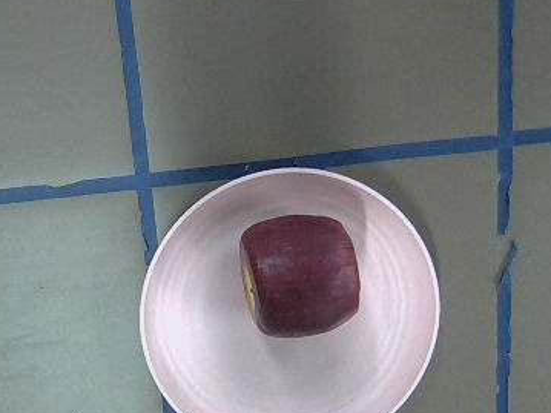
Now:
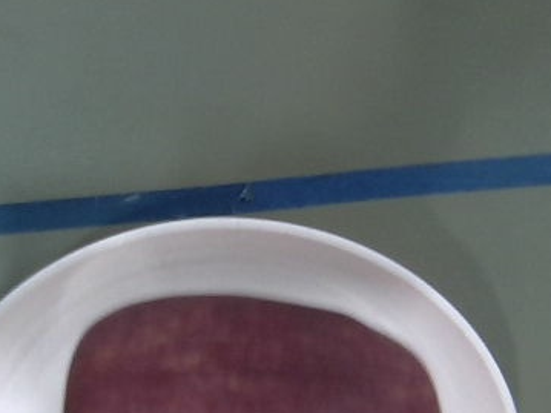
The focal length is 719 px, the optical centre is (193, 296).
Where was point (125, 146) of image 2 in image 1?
[239, 140]
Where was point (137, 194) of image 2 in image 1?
[244, 163]
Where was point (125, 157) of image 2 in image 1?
[239, 145]
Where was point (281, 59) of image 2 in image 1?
[313, 98]
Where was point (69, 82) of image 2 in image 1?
[214, 110]
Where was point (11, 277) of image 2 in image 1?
[181, 206]
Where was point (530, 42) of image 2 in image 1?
[428, 88]
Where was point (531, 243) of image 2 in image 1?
[437, 184]
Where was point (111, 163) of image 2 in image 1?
[232, 148]
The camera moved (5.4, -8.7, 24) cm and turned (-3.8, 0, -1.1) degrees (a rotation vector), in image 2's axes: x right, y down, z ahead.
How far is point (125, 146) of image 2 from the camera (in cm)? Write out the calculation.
In image 1: (239, 140)
Lens distortion: small
Without the rotation = (239, 140) rotated by (3.8, 0, 1.1) degrees = (243, 90)
Parallax in x = 243 - 125 = 118 px
Pixels from centre = 243 - 193 = 50 px
Depth = (focal length · move right - pixels from centre · move ahead) / parallax = (719 · 5.4 - 50 · 24) / 118 = (3882.6 - 1200) / 118 = 2682.6 / 118 = 22.7 cm
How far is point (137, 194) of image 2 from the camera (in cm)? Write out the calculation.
In image 1: (244, 163)
Lens distortion: small
Without the rotation = (244, 163) rotated by (3.8, 0, 1.1) degrees = (248, 114)
Parallax in x = 248 - 137 = 111 px
Pixels from centre = 248 - 193 = 55 px
Depth = (focal length · move right - pixels from centre · move ahead) / parallax = (719 · 5.4 - 55 · 24) / 111 = (3882.6 - 1320) / 111 = 2562.6 / 111 = 23.1 cm
